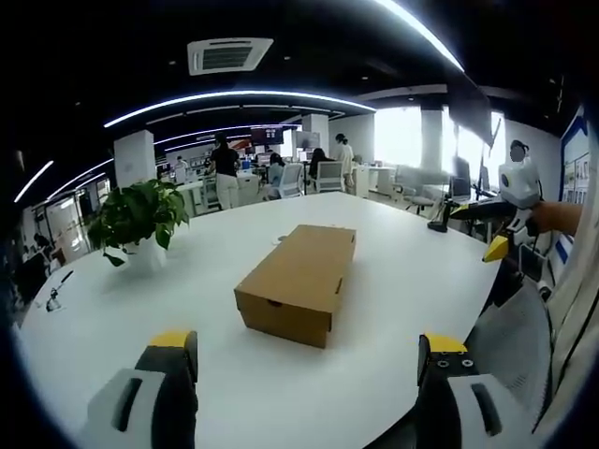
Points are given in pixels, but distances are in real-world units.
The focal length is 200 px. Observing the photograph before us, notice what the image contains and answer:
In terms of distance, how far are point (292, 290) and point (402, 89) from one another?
15.821 ft

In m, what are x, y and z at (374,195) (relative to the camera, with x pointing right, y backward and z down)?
(1.559, -4.387, -1.134)

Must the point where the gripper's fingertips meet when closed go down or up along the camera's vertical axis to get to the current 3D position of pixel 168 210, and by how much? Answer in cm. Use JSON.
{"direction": "up", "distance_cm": 15.1}

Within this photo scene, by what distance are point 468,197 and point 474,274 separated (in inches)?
28.81

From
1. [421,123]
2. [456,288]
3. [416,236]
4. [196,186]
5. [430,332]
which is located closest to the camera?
[430,332]

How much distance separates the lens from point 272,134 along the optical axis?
9.826 ft

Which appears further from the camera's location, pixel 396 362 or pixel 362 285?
pixel 362 285

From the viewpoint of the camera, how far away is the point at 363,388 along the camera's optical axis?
0.216 metres

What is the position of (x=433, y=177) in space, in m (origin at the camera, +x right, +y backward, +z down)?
(2.625, -3.372, -1.403)

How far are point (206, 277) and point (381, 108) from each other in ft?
19.097

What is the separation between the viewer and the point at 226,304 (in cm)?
38.6

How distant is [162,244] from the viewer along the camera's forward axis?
1.388 feet

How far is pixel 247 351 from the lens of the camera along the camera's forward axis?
0.282 metres

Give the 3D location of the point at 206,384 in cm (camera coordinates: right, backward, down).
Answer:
(-15.6, -21.3, 21.4)

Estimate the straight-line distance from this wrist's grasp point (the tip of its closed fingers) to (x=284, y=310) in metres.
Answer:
0.157

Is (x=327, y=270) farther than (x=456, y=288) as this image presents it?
No

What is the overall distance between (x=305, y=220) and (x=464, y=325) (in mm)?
711

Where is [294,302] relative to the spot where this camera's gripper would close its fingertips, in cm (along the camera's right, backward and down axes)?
(-1.7, -14.0, 3.1)

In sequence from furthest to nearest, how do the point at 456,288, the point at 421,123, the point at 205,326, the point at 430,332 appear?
the point at 421,123 → the point at 456,288 → the point at 205,326 → the point at 430,332

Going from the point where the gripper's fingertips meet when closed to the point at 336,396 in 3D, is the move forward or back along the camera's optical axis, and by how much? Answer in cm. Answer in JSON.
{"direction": "forward", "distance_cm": 8.5}

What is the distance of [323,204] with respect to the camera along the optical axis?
1.077m

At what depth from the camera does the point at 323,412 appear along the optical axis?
0.617 ft

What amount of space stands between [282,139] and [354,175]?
1.564 meters

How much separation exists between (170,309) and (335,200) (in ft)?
3.331

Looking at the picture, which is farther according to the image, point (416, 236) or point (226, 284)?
point (416, 236)

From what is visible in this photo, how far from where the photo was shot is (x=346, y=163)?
330.7 cm

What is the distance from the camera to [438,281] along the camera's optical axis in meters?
0.422
